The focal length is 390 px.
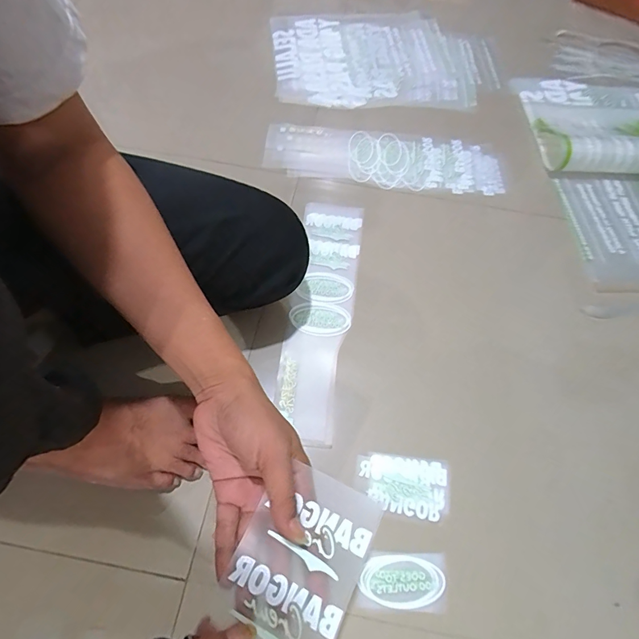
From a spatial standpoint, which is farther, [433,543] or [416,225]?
[416,225]

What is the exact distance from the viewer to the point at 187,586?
0.41m

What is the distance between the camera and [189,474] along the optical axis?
454 millimetres

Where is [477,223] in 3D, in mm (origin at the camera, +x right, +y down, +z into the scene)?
(261, -159, 648)

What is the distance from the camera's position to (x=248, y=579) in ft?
0.95

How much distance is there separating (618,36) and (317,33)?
0.69 meters

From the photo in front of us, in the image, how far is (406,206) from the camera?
0.65m

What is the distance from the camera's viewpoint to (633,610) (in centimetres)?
41.5

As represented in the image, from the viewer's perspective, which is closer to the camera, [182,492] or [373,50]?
[182,492]

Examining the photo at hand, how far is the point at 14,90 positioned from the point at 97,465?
35.4 centimetres

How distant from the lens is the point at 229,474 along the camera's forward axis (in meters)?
0.33

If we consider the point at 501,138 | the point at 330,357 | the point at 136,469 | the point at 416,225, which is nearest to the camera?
the point at 136,469

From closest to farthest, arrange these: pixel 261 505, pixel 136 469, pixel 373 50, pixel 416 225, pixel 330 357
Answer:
pixel 261 505, pixel 136 469, pixel 330 357, pixel 416 225, pixel 373 50

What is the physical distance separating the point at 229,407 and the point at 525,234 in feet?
1.82

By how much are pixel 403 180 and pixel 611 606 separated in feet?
2.07

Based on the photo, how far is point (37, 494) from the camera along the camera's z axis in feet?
1.45

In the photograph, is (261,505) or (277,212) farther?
(277,212)

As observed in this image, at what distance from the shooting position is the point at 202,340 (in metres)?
0.34

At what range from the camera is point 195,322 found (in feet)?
1.11

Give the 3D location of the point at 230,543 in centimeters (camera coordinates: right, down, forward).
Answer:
(-6.9, 17.3, 30.4)

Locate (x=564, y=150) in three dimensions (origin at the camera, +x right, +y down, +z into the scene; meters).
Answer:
(0.414, -0.286, 0.665)

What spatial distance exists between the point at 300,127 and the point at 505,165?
0.37 m

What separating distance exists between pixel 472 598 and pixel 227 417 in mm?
337
